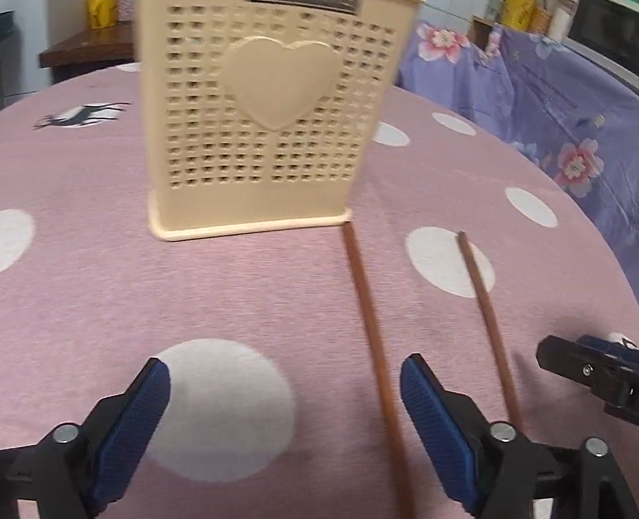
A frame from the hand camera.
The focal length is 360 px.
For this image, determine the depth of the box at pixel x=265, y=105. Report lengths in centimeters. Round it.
Estimated at 16 centimeters.
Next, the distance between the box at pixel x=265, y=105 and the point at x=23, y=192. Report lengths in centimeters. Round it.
It's about 21 centimeters.
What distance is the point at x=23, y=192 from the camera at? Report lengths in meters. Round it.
0.20 meters.
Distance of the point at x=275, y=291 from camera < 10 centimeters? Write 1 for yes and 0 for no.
0
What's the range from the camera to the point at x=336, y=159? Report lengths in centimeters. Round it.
The depth is 21 centimeters.
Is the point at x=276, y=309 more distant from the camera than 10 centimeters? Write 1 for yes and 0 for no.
1
